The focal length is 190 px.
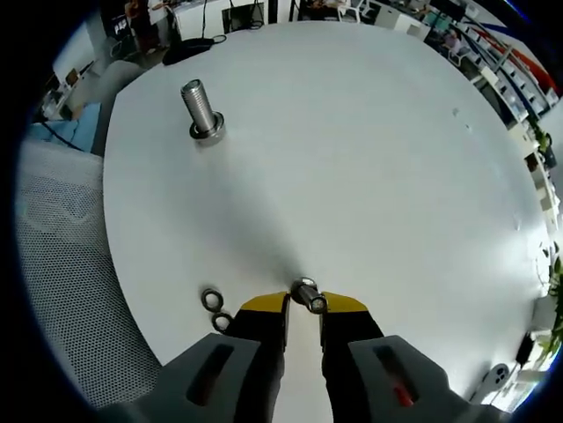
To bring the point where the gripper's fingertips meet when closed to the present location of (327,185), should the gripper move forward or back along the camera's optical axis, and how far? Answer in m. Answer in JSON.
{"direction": "forward", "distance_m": 0.028}

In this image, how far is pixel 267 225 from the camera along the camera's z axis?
5.61 inches

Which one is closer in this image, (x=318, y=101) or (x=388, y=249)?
(x=388, y=249)

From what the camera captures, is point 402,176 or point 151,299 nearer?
point 151,299

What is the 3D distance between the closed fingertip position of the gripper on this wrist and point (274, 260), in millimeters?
34

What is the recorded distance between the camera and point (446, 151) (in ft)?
0.619

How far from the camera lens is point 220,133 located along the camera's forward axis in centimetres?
15.3

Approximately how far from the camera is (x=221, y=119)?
14.8cm

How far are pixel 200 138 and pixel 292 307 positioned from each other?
16.4cm

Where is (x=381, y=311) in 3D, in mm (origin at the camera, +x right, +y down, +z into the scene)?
(72, 83, 128)

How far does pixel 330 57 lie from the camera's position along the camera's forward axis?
229 mm

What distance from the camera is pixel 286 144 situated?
0.542ft

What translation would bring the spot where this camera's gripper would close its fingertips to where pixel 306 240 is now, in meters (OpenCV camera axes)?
(-0.002, -0.034, 0.014)

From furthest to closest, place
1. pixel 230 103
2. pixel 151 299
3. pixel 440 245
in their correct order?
pixel 230 103 > pixel 440 245 > pixel 151 299

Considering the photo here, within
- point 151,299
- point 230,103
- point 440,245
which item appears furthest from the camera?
point 230,103

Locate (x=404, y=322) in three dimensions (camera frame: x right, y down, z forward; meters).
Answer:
(0.099, 0.100, 0.125)

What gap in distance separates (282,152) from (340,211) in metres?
0.074

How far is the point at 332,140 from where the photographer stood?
171 millimetres

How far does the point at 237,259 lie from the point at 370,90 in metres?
0.267

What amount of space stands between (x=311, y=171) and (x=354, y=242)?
70 millimetres

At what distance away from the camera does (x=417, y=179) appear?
6.59 inches

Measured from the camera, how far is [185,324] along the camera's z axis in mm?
113

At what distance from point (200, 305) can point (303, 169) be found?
0.470 ft

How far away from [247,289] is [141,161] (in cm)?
18.3

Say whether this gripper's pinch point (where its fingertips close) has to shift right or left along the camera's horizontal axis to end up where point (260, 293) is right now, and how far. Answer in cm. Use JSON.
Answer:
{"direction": "left", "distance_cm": 3.6}

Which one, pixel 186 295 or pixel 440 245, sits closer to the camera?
pixel 186 295

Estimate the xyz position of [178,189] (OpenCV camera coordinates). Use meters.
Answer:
(-0.107, -0.020, 0.146)
